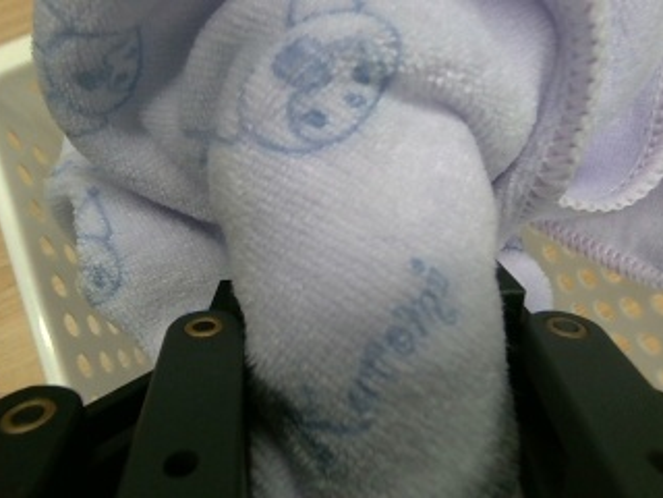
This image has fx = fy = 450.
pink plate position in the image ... no pink plate in this image
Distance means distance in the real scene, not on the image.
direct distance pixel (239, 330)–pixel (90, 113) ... 5.3 centimetres
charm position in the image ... not found
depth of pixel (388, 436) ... 7.0 centimetres
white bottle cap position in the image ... not in the image
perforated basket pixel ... (7, 187)
